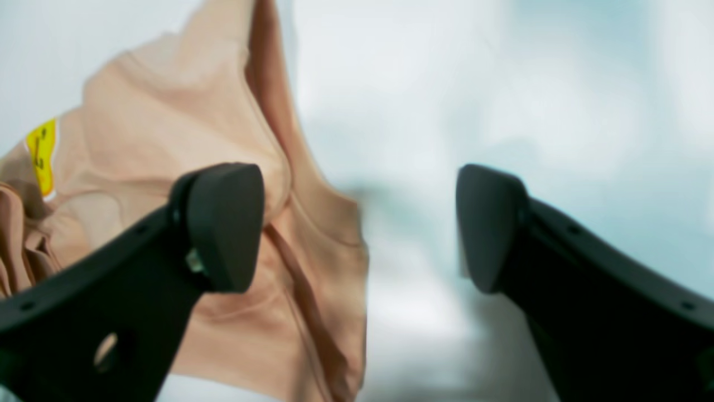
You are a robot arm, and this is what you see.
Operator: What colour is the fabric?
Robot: Tan or light brown
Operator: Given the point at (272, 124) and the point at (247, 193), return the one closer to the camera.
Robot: the point at (247, 193)
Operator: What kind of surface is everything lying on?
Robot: A smooth, whitish surface with soft reflections
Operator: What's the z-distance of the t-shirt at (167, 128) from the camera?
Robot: Its depth is about 13.7cm.
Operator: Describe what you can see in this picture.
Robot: A piece of tan cloth with stitched seams lies crumpled on the left side of a pale, smooth surface, with a small yellow patch with dark markings near the left edge. Two dark gripper fingers reach in from the lower corners, the left one over the cloth and the right one over the bare surface.
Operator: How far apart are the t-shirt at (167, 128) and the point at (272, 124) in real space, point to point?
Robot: Estimated: 4.6cm.
